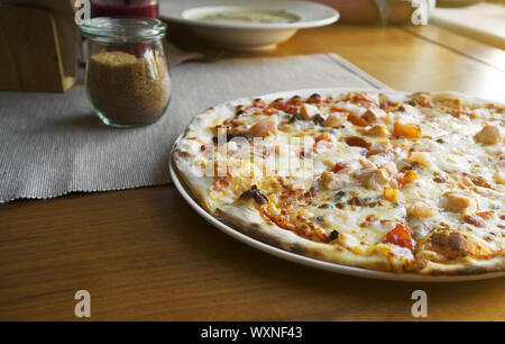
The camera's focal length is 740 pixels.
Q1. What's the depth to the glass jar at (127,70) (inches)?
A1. approx. 22.6 in

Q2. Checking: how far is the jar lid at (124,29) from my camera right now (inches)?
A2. approx. 23.8 in

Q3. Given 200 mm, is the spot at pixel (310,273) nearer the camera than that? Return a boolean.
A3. false

